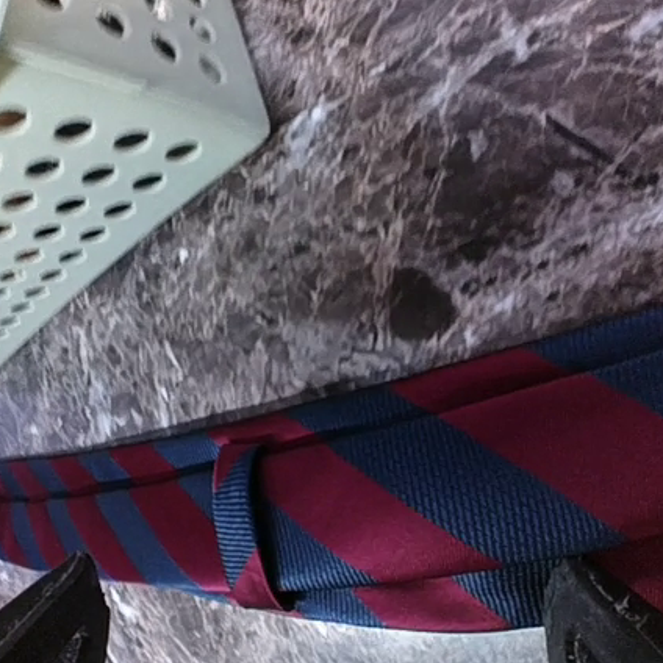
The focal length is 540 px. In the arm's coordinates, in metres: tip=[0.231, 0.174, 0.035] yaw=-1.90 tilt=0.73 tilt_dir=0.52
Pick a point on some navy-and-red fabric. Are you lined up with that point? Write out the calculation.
Navy-and-red fabric: pixel (660, 443)
Going straight down, the gripper lands at: (364, 565)
Offset right in the picture ≈ 0.057 m
Offset up in the picture ≈ 0.031 m
Picture right, in the arm's axes = (cos(yaw), sin(yaw)) = (cos(-1.90), sin(-1.90)) = (-0.323, -0.946)
Picture up, in the arm's axes = (-sin(yaw), cos(yaw)) = (0.946, -0.323)
Move = offset right × picture right + offset up × picture up = 0.057 × (-0.323, -0.946) + 0.031 × (0.946, -0.323) = (0.011, -0.064) m
New position = tip + move = (0.231, 0.174) + (0.011, -0.064) = (0.242, 0.110) m
Distance to move = √(0.011² + (-0.064)²) = 0.065 m
Lined up (within 0.02 m)? 0.065 ≥ 0.02, so no
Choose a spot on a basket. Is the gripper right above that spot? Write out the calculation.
Basket: pixel (105, 100)
Going straight down, the gripper lands at: (364, 565)
Offset right in the picture ≈ -0.036 m
Offset up in the picture ≈ 0.096 m
Picture right, in the arm's axes = (cos(yaw), sin(yaw)) = (cos(-1.90), sin(-1.90)) = (-0.323, -0.946)
Picture up, in the arm's axes = (-sin(yaw), cos(yaw)) = (0.946, -0.323)
Move = offset right × picture right + offset up × picture up = -0.036 × (-0.323, -0.946) + 0.096 × (0.946, -0.323) = (0.102, 0.003) m
New position = tip + move = (0.231, 0.174) + (0.102, 0.003) = (0.333, 0.177) m
Distance to move = √(0.102² + 0.003²) = 0.102 m
Lined up (within 0.02 m)? 0.102 ≥ 0.02, so no
